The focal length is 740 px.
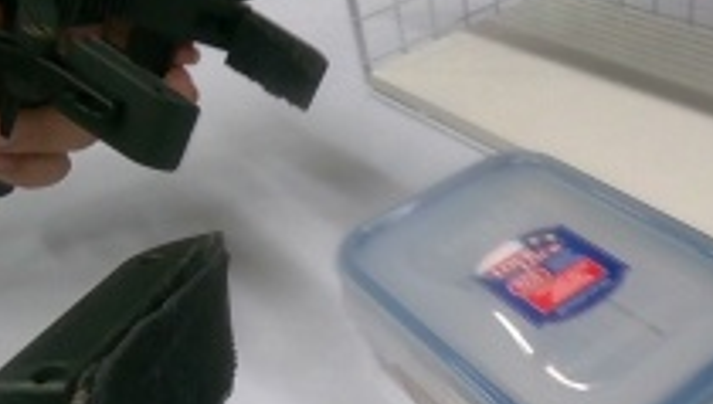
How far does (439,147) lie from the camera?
382mm

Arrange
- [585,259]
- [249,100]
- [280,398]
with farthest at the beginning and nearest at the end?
[249,100] → [280,398] → [585,259]

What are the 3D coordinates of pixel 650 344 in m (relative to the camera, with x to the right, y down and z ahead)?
(0.077, 0.038, 0.185)

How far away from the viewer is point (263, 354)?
28.3 cm

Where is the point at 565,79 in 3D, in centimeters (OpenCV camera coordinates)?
(11.2, -6.5, 38.7)

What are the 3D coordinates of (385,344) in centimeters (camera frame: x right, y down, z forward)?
(1.0, 4.7, 23.9)

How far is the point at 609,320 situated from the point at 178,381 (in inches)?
5.71

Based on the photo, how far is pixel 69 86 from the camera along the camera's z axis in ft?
0.73

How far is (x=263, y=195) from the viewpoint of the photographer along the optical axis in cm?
37.7

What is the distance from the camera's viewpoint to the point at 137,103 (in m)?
0.21

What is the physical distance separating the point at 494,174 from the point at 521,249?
48 mm

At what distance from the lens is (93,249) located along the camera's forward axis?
0.37 m

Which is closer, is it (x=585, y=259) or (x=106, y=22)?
(x=585, y=259)

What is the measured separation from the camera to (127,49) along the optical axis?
0.30m

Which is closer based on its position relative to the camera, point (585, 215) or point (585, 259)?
point (585, 259)

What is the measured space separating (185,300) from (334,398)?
0.18 meters

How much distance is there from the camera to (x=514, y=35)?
44.3 centimetres

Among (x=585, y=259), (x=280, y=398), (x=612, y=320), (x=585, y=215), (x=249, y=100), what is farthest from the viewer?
(x=249, y=100)

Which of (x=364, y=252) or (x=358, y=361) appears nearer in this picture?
(x=364, y=252)

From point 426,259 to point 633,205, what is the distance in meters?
0.07

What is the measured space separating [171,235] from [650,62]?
0.859 feet

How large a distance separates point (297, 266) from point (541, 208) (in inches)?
4.80

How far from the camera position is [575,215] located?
0.24 m
